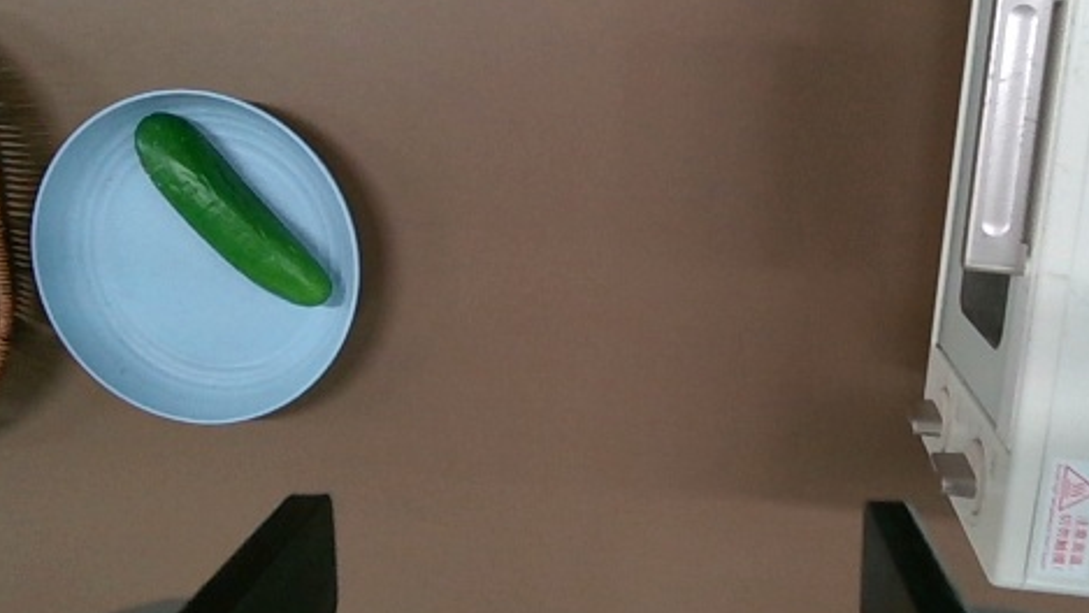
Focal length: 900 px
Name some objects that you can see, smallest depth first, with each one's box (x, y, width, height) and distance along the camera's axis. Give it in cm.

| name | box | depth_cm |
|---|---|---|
| green cucumber | [135, 111, 197, 195] | 56.1 |
| light blue plate | [33, 91, 327, 332] | 61.6 |

